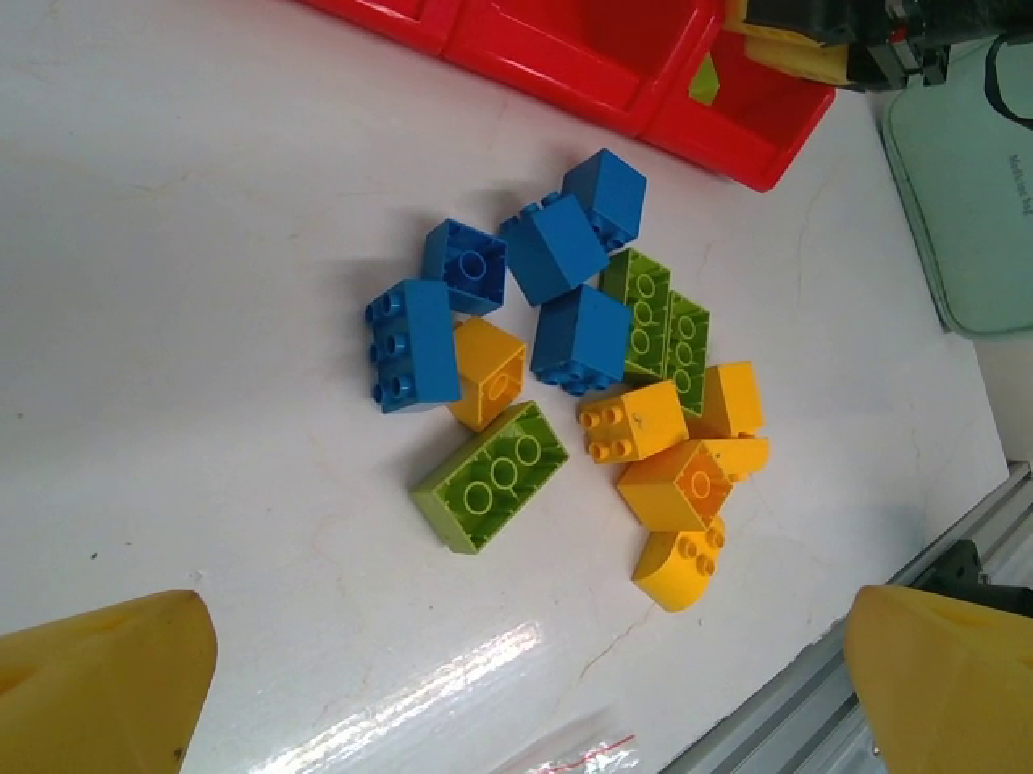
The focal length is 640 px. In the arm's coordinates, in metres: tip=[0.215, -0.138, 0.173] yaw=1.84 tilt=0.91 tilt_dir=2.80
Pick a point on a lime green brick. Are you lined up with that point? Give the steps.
Lime green brick: pixel (686, 318)
Going straight down, the gripper lands at: (255, 583)
Offset right in the image: about 0.208 m
Offset up in the image: about 0.133 m
Image right, in the arm's axes = (cos(yaw), sin(yaw)) = (cos(1.84), sin(1.84)) = (-0.266, 0.964)
Image up, in the arm's axes = (-sin(yaw), cos(yaw)) = (-0.964, -0.266)
Move = offset right * image right + offset up * image up = 0.208 * (-0.266, 0.964) + 0.133 * (-0.964, -0.266) = (-0.184, 0.165) m
Target = tip + move = (0.215, -0.138) + (-0.184, 0.165) = (0.031, 0.027) m
Distance to move = sqrt((-0.184)^2 + 0.165^2) = 0.247 m
Lined up (within 0.02 m)? 0.247 >= 0.02, so no
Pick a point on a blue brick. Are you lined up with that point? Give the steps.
Blue brick: pixel (410, 318)
Going straight down, the gripper lands at: (255, 583)
Offset right in the image: about 0.038 m
Offset up in the image: about 0.094 m
Image right, in the arm's axes = (cos(yaw), sin(yaw)) = (cos(1.84), sin(1.84)) = (-0.266, 0.964)
Image up, in the arm's axes = (-sin(yaw), cos(yaw)) = (-0.964, -0.266)
Move = offset right * image right + offset up * image up = 0.038 * (-0.266, 0.964) + 0.094 * (-0.964, -0.266) = (-0.101, 0.012) m
Target = tip + move = (0.215, -0.138) + (-0.101, 0.012) = (0.114, -0.126) m
Distance to move = sqrt((-0.101)^2 + 0.012^2) = 0.102 m
Lined up (within 0.02 m)? 0.102 >= 0.02, so no
